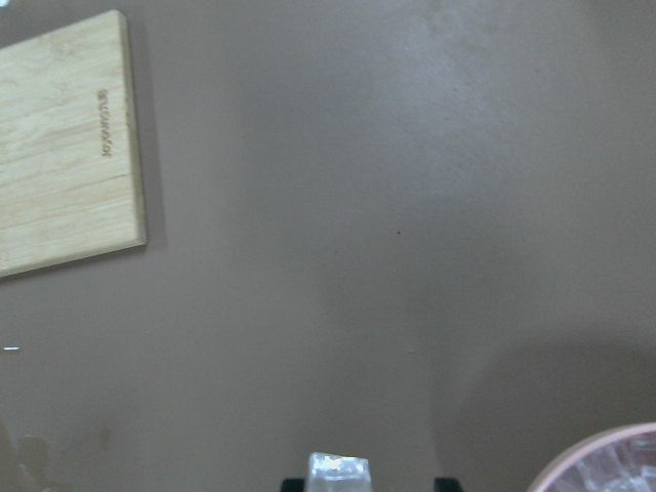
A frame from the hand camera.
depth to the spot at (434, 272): 38.1 cm.
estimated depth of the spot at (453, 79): 40.4 cm.
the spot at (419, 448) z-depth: 36.1 cm.
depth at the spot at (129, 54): 47.7 cm.
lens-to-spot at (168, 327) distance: 42.3 cm.
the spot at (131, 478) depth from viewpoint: 40.7 cm.
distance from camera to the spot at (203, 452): 39.7 cm.
